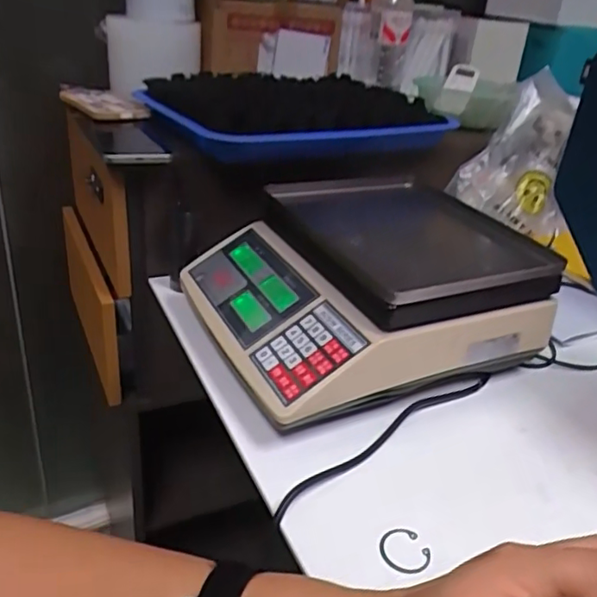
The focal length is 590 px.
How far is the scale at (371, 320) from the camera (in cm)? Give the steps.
Endpoints: (217, 345), (554, 251)
Physical size ≈ 37.3 cm
Size in pixels = √((554 - 217)² + (345 - 251)²) = 350 px
Depth = focal length · physical size / size in pixels = 590 · 37.3 / 350 = 62.9 cm
